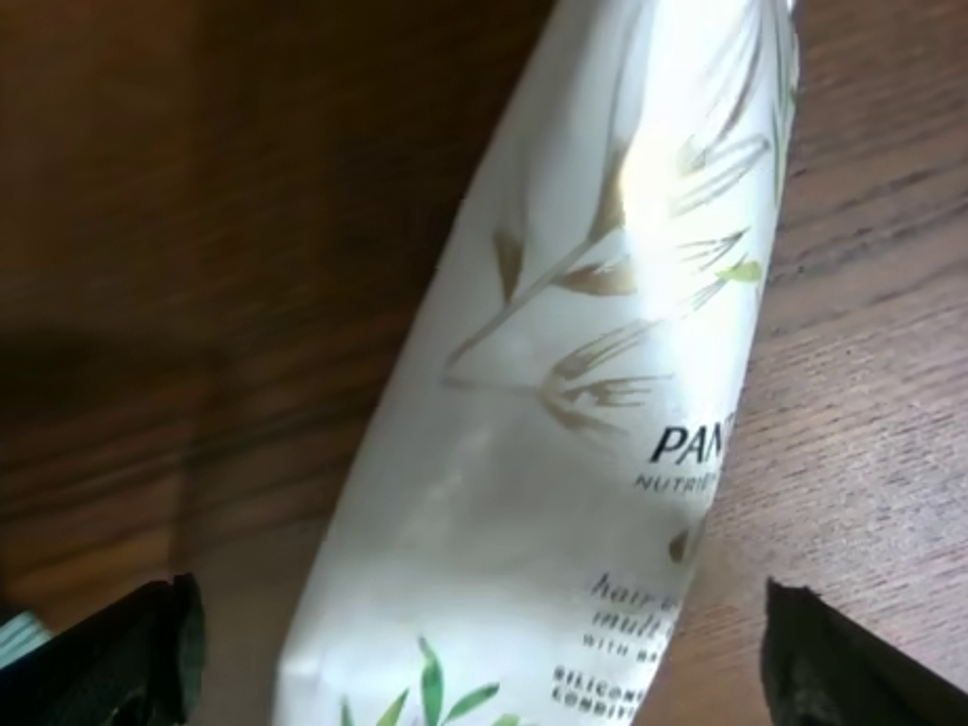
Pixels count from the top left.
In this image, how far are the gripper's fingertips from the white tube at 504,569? It's 1.0 centimeters.
